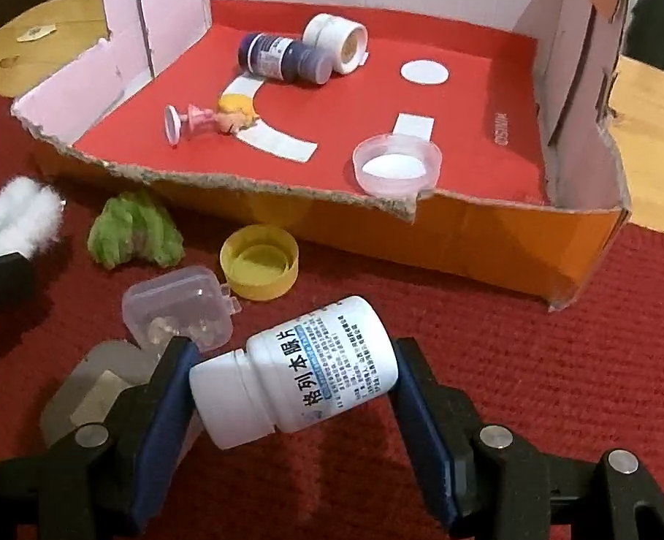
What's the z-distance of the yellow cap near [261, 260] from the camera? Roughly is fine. Approximately 17 cm.
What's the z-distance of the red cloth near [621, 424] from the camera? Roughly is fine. Approximately 13 cm.
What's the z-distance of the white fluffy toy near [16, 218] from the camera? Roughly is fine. Approximately 13 cm.
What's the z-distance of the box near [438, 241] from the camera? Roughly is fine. Approximately 15 cm.
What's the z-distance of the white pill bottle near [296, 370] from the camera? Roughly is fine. Approximately 10 cm.
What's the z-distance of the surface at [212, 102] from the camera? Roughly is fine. Approximately 25 cm.
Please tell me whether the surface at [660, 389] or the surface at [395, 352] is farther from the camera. My answer is the surface at [660, 389].
